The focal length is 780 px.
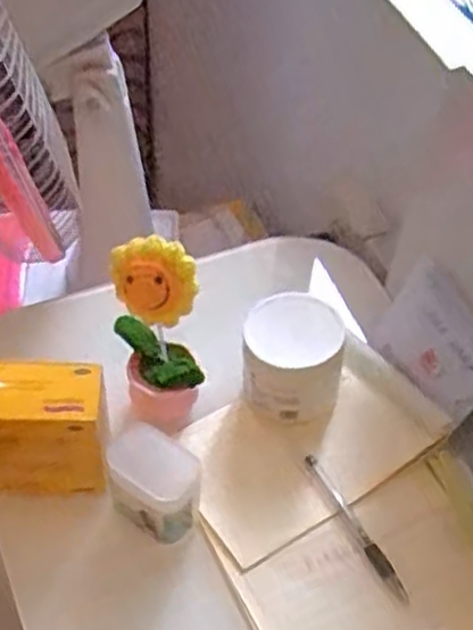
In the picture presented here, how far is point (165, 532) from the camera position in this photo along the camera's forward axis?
1.750ft

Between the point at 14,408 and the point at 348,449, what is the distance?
261mm

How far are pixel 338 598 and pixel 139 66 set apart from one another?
3.504 ft

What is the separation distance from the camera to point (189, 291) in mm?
580

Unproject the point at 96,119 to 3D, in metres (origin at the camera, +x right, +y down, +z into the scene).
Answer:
(-0.131, -0.173, 0.757)

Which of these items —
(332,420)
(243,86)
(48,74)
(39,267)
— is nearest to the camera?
(332,420)

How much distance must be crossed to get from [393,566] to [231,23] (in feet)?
3.328

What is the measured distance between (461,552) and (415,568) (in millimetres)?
37

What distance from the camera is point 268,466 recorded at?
0.603 meters

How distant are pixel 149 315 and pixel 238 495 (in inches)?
5.95

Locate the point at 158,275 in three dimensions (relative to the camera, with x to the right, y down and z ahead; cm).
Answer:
(-5.6, -2.5, 56.9)

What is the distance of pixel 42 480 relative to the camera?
1.889 ft

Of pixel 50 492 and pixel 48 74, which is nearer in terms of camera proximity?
pixel 50 492

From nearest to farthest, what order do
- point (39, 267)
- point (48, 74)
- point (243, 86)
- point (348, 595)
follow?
point (348, 595) → point (48, 74) → point (39, 267) → point (243, 86)

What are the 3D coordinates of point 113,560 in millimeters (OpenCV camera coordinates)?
(-92, 184, 563)

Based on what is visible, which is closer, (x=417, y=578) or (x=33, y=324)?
(x=417, y=578)

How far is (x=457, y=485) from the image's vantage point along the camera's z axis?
605 mm

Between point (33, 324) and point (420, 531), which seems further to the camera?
point (33, 324)

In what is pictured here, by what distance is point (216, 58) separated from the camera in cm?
139.8

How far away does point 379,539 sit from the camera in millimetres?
578

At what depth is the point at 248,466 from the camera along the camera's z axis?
1.974ft

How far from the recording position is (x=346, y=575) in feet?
1.830

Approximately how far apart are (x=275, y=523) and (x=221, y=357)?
9.84 inches
